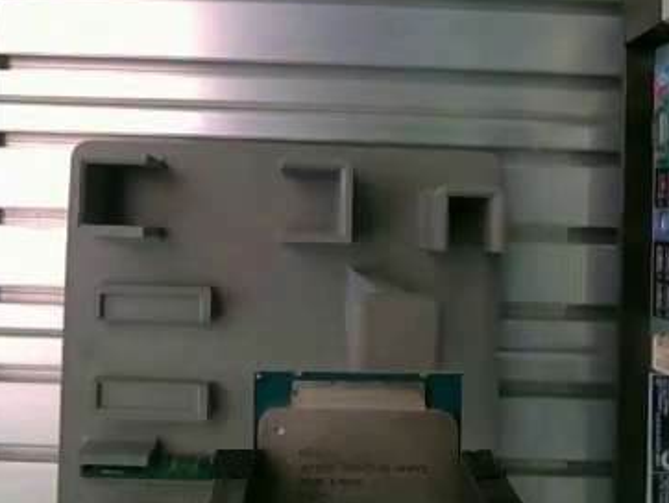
In camera coordinates, the cpu at (x=353, y=494) has a depth of 16 centimeters.
The depth of the grey plastic fixture at (x=281, y=315) is 37 centimeters.
From the lens, the point at (x=309, y=461) is about 16 centimeters away.
The depth of the point at (x=468, y=122) is 38 centimeters.
From where the picture was taken, the point at (x=307, y=34) is about 37 centimeters away.
From where the picture was taken, the point at (x=381, y=483) is about 16 centimeters away.
The vector from the cpu at (x=353, y=494) to the grey plastic fixture at (x=281, y=315) has a length of 22 centimeters.
In this image, the depth of the point at (x=47, y=159) is roughly 37 centimeters.
